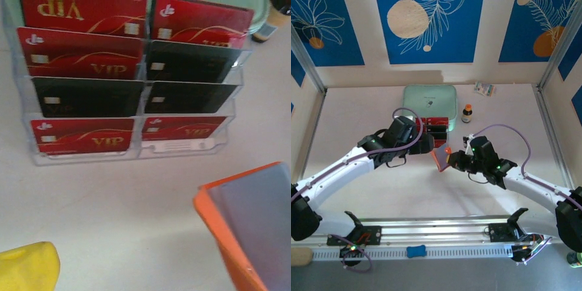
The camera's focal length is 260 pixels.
how far do the fingers have to go forward to get to the small brown bottle at pixel (276, 13)
[a] 11in [b] 18in
a

How far must the end effector move forward until its tips are level with the orange card holder at pixel (262, 231)?
[a] 6in [b] 2in [c] 3in [d] 12in
c

sideways offset the orange card holder at pixel (262, 231) vs gripper
[a] left by 2in [b] right by 2in
b

Work out how far left or right the small brown bottle at pixel (276, 13) is from the claw.
[a] left by 4in [b] right by 4in
b

